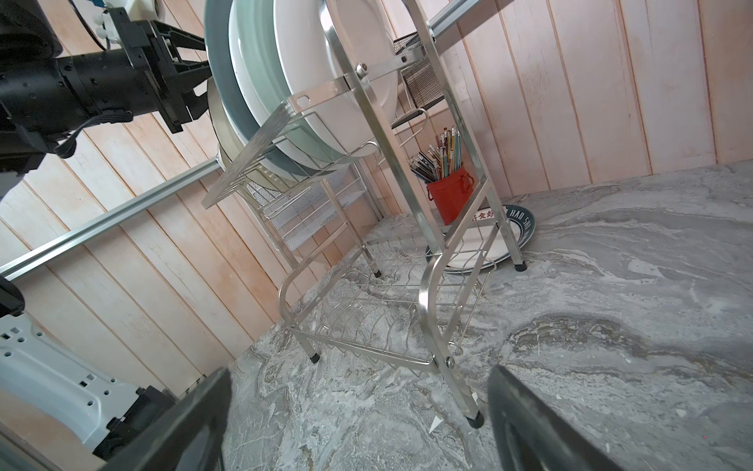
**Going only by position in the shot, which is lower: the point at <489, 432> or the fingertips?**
The point at <489, 432>

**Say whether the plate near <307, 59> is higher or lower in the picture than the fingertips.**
Higher

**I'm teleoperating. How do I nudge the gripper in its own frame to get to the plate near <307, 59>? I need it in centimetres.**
Left by 3.9 cm, up by 10.8 cm, forward by 19.4 cm

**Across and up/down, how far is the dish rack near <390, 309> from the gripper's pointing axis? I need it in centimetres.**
Right by 6.6 cm, down by 26.3 cm

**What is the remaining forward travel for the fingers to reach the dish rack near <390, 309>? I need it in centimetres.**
Roughly 32.2 cm

